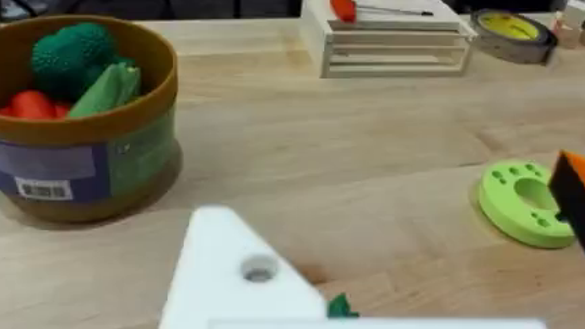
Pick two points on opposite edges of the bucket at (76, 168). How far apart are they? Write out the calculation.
True span ≈ 15.2 cm
Opposite edges: (57, 17), (60, 221)
Apparent span = sqrt((60 - 57)^2 + (221 - 17)^2) = 204 px
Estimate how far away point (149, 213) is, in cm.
36.2
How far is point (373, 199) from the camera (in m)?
0.407
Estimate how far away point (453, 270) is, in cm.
36.1
